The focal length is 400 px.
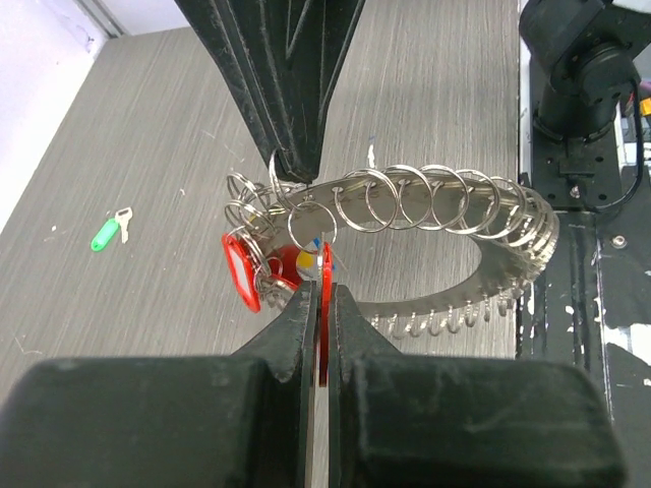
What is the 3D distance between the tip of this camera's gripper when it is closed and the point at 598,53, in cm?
27.7

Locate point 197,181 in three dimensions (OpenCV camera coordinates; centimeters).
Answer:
(-16.5, -8.4, 51.4)

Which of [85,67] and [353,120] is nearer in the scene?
[353,120]

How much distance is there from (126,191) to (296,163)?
499 millimetres

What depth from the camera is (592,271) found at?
33.1 cm

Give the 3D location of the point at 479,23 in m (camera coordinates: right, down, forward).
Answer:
(0.190, -0.275, 0.488)

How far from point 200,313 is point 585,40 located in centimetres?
41.3

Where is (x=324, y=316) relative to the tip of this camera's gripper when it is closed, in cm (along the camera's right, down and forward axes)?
(0.2, 0.4, -3.2)

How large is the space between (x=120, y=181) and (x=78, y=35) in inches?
14.68

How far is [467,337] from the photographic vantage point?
0.341 meters

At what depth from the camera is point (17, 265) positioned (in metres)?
0.550

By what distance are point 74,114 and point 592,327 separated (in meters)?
0.784

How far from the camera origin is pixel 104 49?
731mm

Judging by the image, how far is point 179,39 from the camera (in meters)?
0.671

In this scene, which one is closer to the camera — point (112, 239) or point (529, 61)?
point (529, 61)

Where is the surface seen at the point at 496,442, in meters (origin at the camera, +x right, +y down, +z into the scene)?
(0.013, 0.015, 0.030)

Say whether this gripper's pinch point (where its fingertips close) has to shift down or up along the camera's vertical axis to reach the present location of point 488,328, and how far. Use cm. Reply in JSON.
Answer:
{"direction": "down", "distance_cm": 5.4}

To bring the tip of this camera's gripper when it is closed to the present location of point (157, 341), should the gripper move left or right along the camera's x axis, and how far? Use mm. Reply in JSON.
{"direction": "left", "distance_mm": 181}

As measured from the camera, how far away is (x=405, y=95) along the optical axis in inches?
18.66

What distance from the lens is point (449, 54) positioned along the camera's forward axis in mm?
482

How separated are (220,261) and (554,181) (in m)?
0.351

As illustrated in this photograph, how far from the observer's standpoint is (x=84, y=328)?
0.468 m

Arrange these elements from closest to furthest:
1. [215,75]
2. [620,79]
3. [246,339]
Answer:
[620,79] < [246,339] < [215,75]

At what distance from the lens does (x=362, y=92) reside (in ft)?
1.629

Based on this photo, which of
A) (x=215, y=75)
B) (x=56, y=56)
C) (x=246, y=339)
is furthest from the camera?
(x=56, y=56)

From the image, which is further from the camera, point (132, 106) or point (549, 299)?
point (132, 106)
